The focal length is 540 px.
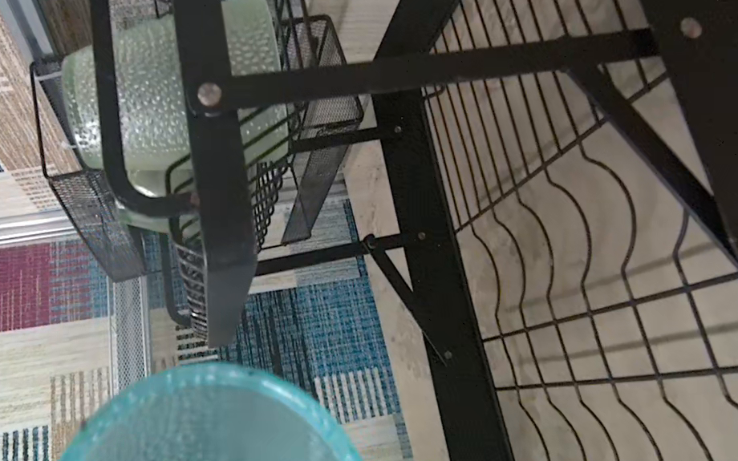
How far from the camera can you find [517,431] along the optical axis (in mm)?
462

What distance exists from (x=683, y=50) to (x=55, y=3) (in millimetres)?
519

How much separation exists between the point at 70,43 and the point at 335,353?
1.852 ft

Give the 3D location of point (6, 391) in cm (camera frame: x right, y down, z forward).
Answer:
(-53.7, 22.4, 71.4)

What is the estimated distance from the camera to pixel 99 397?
2.451 feet

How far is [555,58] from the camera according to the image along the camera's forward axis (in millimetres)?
219

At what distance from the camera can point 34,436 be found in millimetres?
704

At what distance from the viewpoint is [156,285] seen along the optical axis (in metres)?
0.799

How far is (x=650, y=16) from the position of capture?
0.228 m

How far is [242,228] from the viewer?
17.1 cm

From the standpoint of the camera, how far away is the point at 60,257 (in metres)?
0.808

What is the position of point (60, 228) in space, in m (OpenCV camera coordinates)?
(-0.506, -0.004, 0.807)

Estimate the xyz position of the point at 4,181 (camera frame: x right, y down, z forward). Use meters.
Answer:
(-0.522, -0.066, 0.690)

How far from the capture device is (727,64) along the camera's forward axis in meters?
0.231
